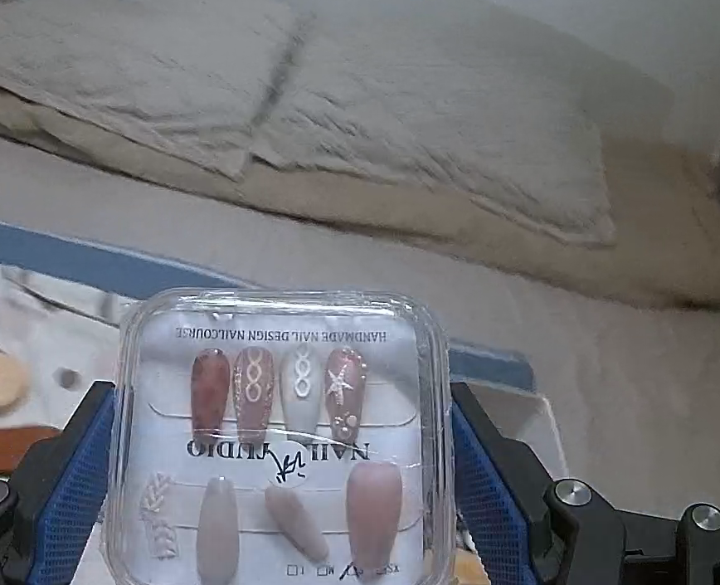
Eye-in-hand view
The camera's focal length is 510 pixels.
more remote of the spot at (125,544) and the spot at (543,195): The spot at (543,195).
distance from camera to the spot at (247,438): 0.104 m.
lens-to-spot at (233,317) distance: 0.116 m.
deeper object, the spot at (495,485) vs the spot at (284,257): The spot at (284,257).
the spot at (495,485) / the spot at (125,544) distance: 0.075 m.
